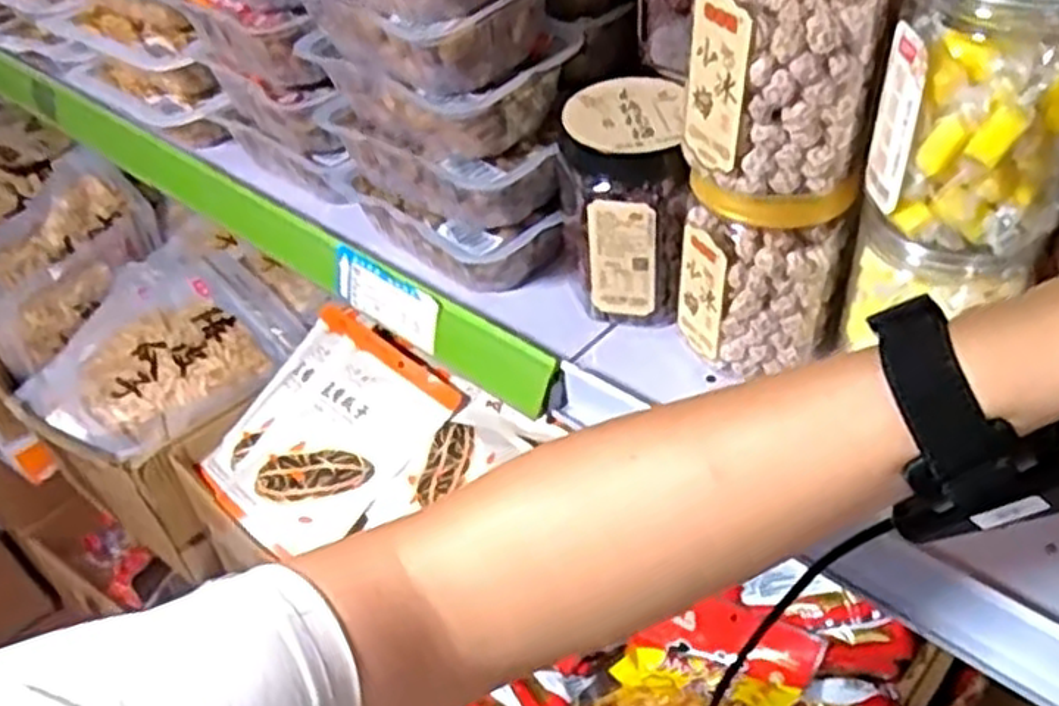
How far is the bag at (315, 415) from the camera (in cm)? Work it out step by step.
Opposite edges: (404, 351), (255, 542)
True span ≈ 24.0 cm
Span in pixels = √((404 - 255)² + (542 - 351)²) = 242 px
Focal length ≈ 910 px
Distance = focal length × true span / span in pixels = 910 × 24.0 / 242 = 90.2 cm
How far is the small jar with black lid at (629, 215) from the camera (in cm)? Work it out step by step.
Opposite edges: (619, 77), (629, 323)
True span ≈ 14.8 cm
Span in pixels = √((629 - 619)² + (323 - 77)²) = 246 px
Distance = focal length × true span / span in pixels = 910 × 14.8 / 246 = 54.7 cm
